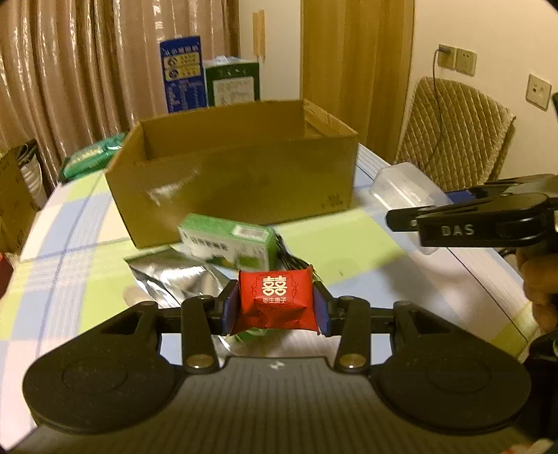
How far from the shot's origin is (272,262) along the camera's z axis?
29.4 cm

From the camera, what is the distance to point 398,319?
8.0 centimetres

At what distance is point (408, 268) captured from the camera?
0.30 meters

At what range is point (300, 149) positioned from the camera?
1.015 feet

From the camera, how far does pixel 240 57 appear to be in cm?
126.4

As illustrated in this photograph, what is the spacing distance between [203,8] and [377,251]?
1497 mm

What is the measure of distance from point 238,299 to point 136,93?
1529 millimetres

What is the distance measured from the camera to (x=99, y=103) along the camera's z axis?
1.08 meters

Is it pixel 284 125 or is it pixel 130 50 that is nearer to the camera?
pixel 284 125

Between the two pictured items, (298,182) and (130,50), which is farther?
(130,50)

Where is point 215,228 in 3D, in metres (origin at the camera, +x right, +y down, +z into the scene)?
(-0.071, 0.006, 0.289)

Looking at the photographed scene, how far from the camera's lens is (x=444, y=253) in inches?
12.65

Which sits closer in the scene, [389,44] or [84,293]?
[84,293]

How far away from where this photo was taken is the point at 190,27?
3.541ft

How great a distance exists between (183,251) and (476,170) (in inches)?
32.74

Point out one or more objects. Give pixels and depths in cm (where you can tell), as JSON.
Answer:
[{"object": "cardboard box", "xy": [237, 182], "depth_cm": 31.5}, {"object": "padded chair", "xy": [453, 133], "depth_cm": 68.0}, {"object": "blue carton", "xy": [181, 73], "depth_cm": 46.4}, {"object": "curtain", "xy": [70, 70]}, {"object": "silver foil pouch", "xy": [178, 279], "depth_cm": 24.6}, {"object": "table", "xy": [349, 241], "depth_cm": 34.9}]

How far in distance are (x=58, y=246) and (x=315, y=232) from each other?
1.444ft

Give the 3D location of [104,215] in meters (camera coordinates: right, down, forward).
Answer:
(-0.317, -0.012, 0.399)
